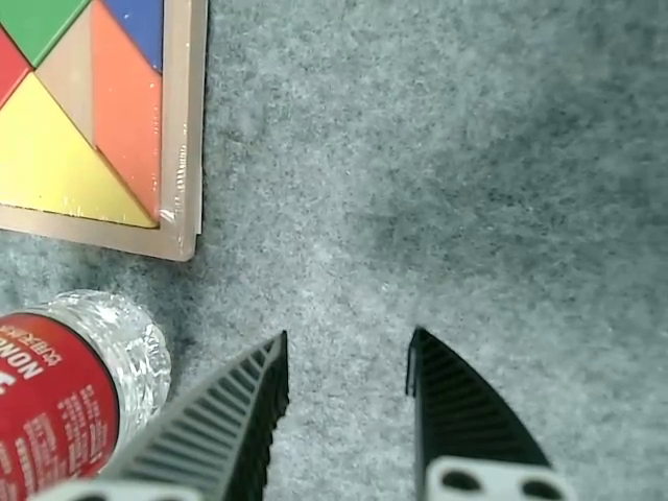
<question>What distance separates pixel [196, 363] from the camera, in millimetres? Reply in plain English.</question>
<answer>Looking through the camera, pixel [196, 363] is about 179 millimetres away.</answer>
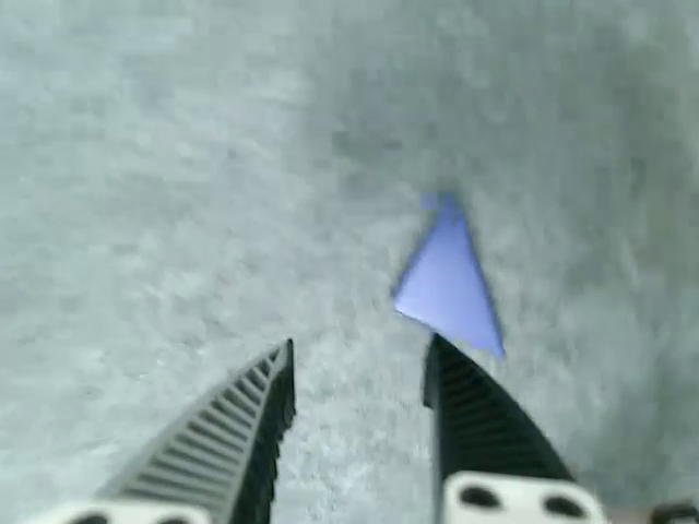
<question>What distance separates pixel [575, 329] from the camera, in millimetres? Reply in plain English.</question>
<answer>Looking through the camera, pixel [575, 329] is about 201 millimetres away.</answer>
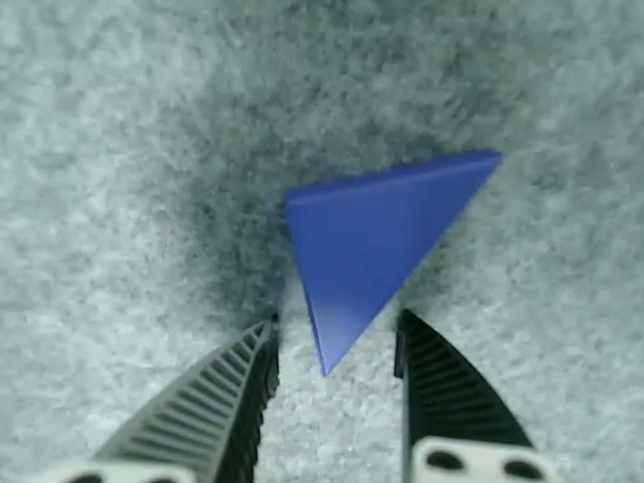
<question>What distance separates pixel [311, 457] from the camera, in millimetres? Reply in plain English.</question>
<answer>Looking through the camera, pixel [311, 457] is about 135 millimetres away.</answer>
